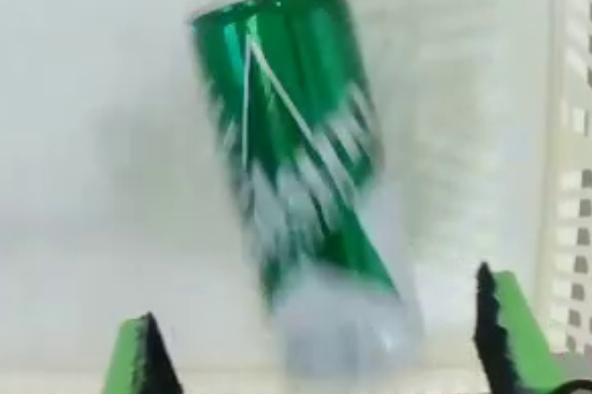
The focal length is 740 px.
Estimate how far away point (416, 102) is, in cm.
29.3
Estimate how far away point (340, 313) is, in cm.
25.8
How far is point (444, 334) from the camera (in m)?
0.31
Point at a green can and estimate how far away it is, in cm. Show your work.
Position in the image: (293, 153)
Opposite edges: (236, 202), (382, 166)
Span in pixels = √((382 - 236)² + (202 - 166)²) = 150 px
Actual span ≈ 5.3 cm
Depth = focal length × actual span / span in pixels = 740 × 5.3 / 150 = 26.1 cm
